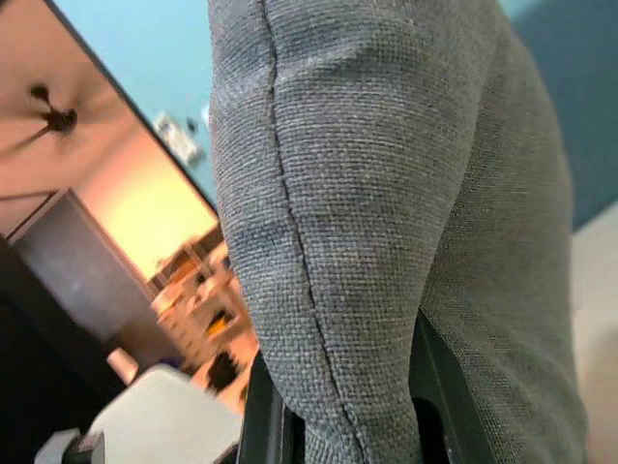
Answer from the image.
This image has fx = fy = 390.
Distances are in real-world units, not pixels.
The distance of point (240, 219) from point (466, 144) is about 5 centimeters.
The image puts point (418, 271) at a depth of 7 centimeters.
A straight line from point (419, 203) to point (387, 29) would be 3 centimeters long.
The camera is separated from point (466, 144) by 8 centimeters.
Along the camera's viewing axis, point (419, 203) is 7 centimeters out.
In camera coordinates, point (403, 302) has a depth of 7 centimeters.
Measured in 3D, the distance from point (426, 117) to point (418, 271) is 3 centimeters.
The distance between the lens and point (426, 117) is 7 centimeters.
